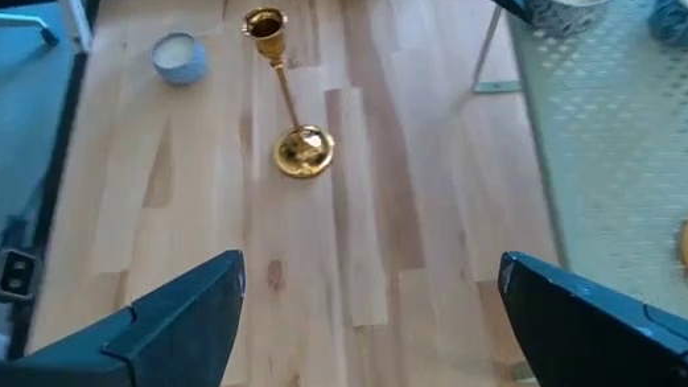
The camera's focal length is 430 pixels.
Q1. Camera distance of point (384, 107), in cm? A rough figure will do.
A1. 51

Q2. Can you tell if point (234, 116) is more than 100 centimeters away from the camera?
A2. No

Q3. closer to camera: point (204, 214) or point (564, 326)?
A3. point (564, 326)

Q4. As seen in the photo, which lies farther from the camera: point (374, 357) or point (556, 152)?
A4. point (374, 357)

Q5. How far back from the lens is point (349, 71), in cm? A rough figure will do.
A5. 54

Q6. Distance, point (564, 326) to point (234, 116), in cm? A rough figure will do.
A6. 49

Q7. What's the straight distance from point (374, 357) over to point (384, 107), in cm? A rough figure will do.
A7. 28

